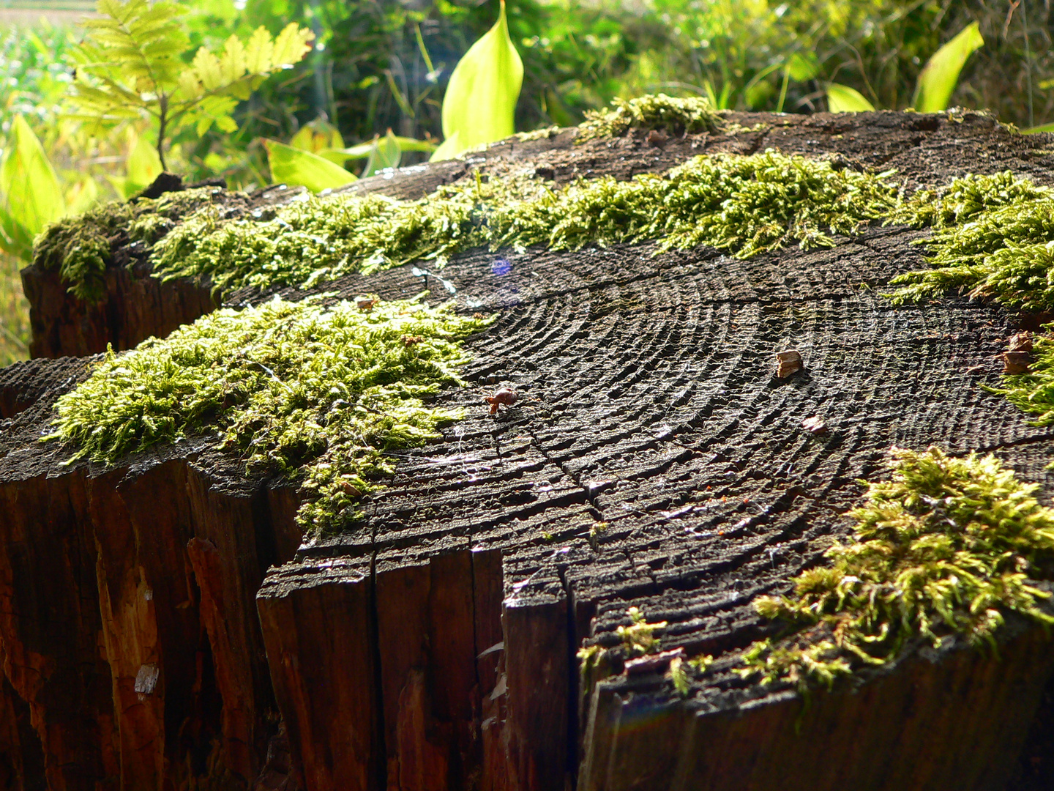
**Question:** For this image, determine the depth of the large pale green leaf @ x=304, y=168. Give it in inches.
**Answer:** 19.8in

